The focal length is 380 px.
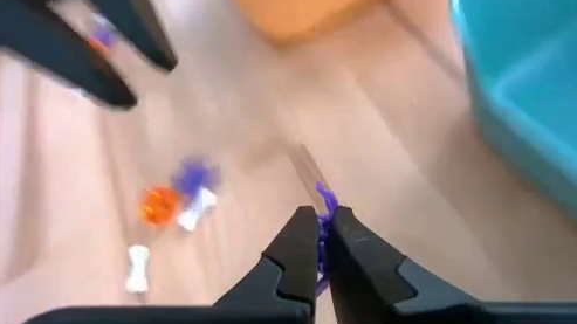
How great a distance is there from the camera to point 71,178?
265 millimetres

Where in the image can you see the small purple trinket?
[331, 204]

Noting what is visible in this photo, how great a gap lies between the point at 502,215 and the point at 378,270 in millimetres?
126

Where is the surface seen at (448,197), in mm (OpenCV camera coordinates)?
(76, 17, 179)

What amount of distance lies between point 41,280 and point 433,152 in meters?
0.242

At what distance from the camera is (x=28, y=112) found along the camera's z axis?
1.049 ft

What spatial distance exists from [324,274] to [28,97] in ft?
1.125

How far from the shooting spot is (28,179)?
0.279m

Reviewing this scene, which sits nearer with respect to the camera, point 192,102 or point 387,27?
point 387,27

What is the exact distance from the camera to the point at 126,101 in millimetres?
94

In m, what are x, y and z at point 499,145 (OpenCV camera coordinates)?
(0.093, -0.007, 0.166)

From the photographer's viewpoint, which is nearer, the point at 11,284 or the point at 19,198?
the point at 11,284

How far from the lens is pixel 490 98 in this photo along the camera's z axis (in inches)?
5.46

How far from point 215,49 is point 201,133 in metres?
0.074

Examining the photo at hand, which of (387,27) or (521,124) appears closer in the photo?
(521,124)

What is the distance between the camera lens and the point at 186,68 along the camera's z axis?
28.2 cm

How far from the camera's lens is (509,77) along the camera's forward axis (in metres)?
0.191

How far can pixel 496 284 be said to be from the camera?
15.6 centimetres
